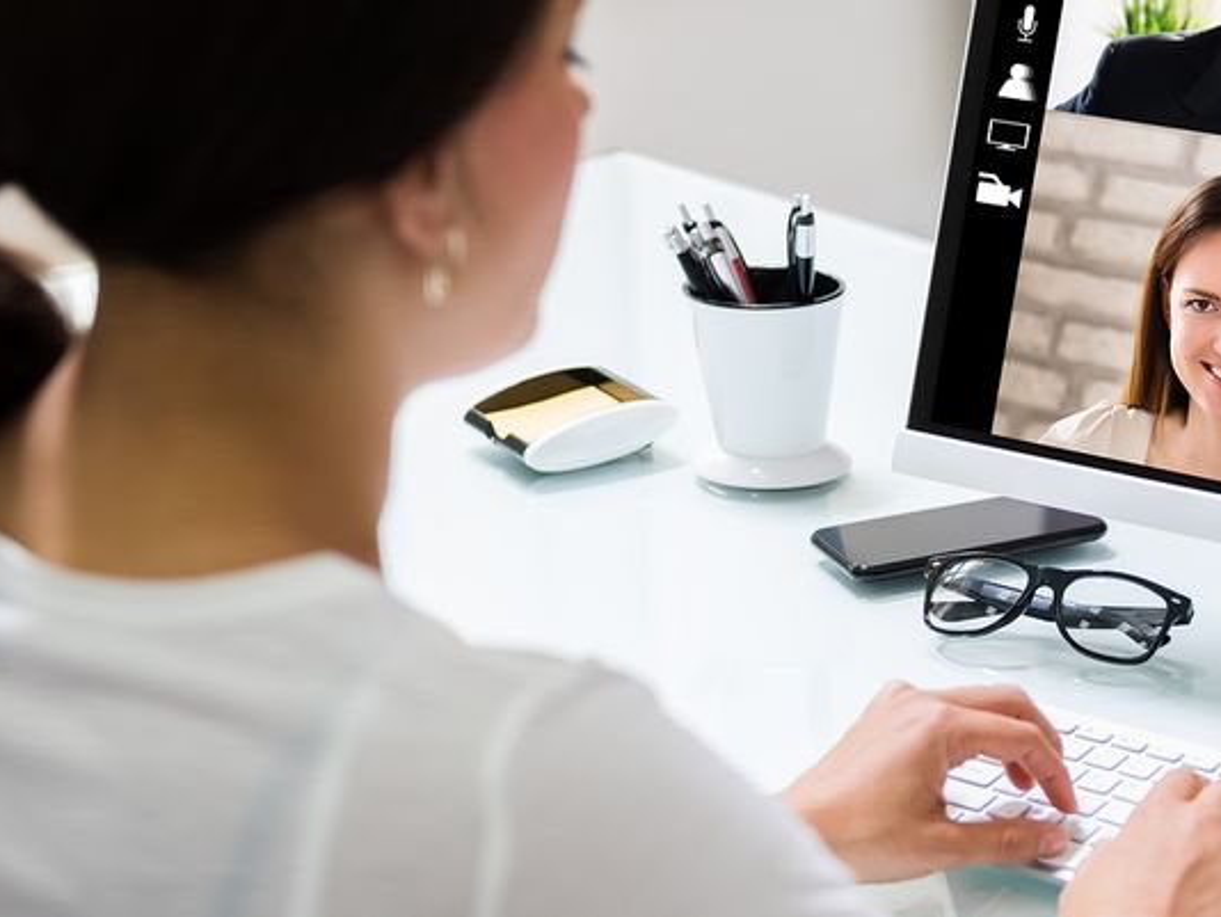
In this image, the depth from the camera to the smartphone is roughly 1.80 m.
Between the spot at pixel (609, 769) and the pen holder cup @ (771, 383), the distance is 0.71 m.
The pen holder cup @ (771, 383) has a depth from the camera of 1.85 m.
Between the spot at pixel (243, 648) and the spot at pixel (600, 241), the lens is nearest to the spot at pixel (243, 648).
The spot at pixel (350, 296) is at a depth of 1.18 m.
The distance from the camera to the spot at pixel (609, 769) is 1.16 m.
